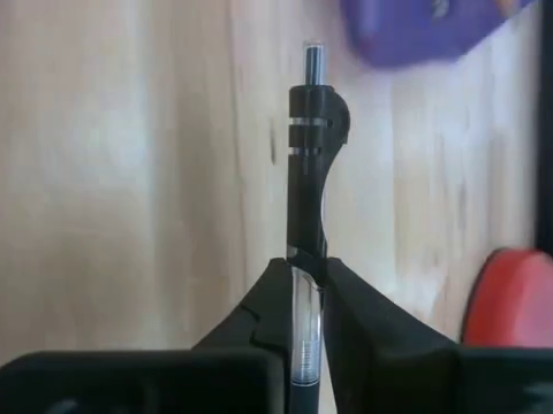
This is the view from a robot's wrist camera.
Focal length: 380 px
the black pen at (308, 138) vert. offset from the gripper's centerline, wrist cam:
Up: 4.0 cm
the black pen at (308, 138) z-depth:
9.0 cm
